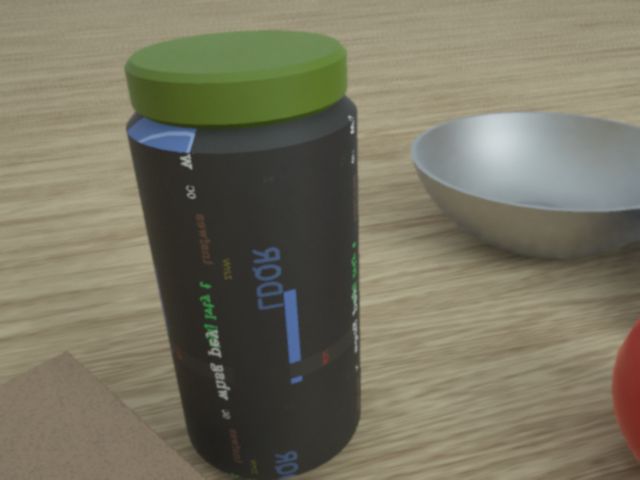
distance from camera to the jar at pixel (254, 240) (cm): 17.4
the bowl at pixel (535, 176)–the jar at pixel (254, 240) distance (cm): 31.6
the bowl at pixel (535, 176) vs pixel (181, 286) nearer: pixel (181, 286)
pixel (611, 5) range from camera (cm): 119.0
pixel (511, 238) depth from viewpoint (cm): 32.9
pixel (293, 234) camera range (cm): 17.7
